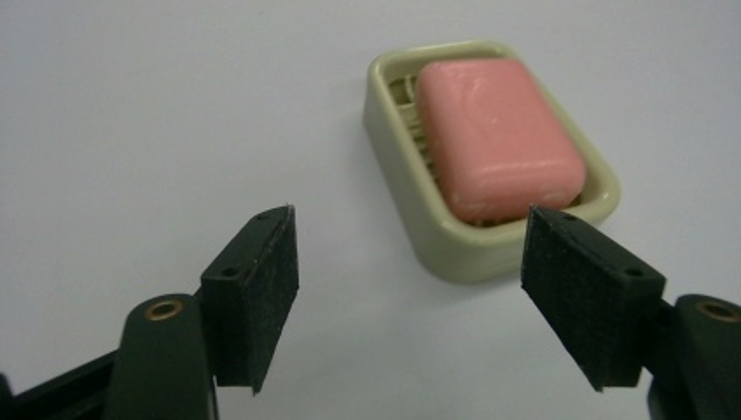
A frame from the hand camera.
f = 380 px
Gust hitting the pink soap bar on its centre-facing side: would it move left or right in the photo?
Right

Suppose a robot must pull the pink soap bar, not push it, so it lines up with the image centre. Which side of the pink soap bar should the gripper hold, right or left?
Left

